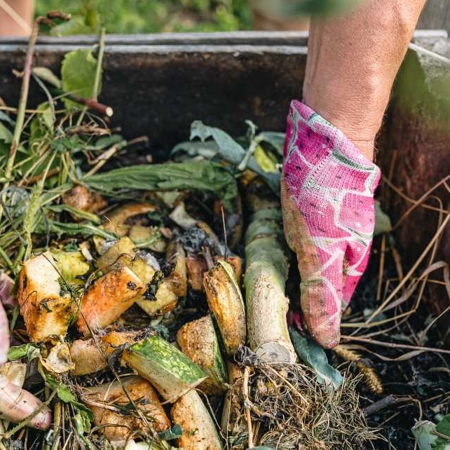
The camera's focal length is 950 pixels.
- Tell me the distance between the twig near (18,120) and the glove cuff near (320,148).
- about 0.245 m
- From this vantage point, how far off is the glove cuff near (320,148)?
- about 0.662 m
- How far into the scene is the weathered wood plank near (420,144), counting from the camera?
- about 0.744 m
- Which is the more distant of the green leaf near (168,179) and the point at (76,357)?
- the green leaf near (168,179)
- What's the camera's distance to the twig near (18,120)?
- about 0.756 m
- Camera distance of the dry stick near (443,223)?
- about 0.708 m
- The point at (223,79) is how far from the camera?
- about 0.798 m
